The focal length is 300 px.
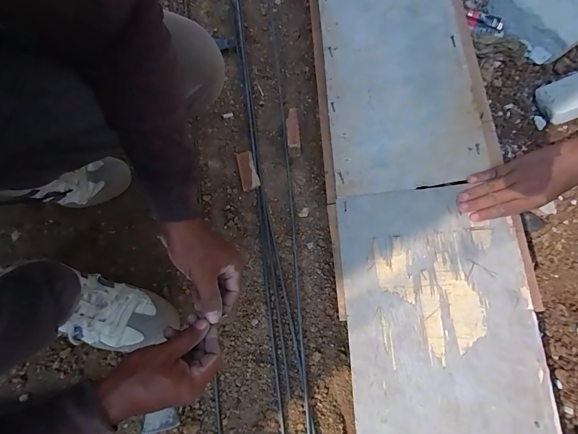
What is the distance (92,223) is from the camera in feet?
1.885

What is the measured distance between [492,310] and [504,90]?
511mm

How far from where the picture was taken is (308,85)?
666 millimetres

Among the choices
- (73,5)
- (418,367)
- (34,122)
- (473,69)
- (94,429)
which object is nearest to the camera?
(73,5)

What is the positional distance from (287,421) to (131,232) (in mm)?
437

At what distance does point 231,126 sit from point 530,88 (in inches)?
25.74

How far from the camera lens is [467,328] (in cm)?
42.4

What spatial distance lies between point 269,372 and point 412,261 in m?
0.307

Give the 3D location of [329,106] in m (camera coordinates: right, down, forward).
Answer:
(0.076, -0.209, 0.567)

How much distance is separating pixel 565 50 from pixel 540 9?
0.101m

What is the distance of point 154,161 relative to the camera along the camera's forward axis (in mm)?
327

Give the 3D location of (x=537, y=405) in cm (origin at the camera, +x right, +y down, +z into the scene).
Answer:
(32.0, 24.3, 38.6)

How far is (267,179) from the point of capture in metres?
0.610

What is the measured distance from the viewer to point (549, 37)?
2.062ft

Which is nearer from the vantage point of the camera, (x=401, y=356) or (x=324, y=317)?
(x=401, y=356)

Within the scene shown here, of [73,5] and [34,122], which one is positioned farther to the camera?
[34,122]

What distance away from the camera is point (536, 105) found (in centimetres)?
64.7

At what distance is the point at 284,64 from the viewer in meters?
0.697

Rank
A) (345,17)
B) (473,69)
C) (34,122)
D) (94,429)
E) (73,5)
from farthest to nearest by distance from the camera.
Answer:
(345,17) > (473,69) > (34,122) > (94,429) > (73,5)

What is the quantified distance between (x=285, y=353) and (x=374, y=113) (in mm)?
454

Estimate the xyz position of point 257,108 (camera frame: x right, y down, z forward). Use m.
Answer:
(-0.070, -0.238, 0.660)

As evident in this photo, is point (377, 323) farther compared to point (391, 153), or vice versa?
point (391, 153)

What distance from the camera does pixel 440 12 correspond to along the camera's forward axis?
53.9cm
